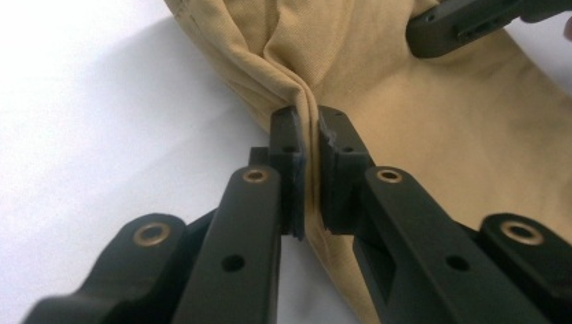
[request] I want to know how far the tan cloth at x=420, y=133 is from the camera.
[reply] Approximately 137 millimeters
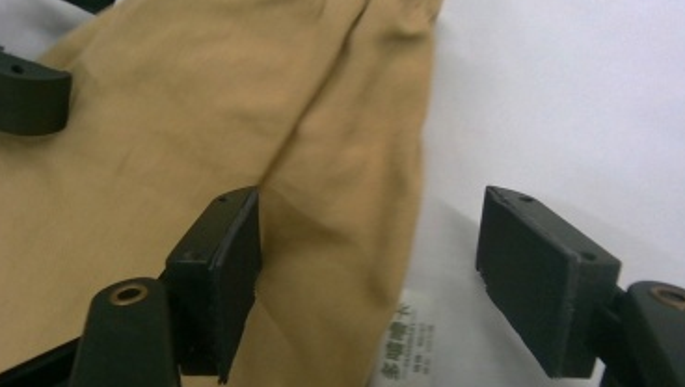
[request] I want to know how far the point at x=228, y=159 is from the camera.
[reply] Approximately 111 millimeters
